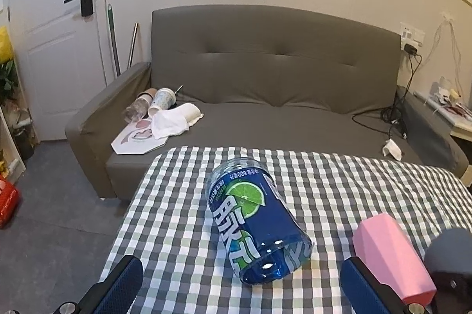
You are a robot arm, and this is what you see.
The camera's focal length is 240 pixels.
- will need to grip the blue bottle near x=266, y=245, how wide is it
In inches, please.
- 2.4 inches wide.
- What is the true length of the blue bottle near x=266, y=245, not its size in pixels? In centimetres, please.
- About 12.2 centimetres.
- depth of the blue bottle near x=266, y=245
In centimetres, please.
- I'd say 16.8 centimetres.
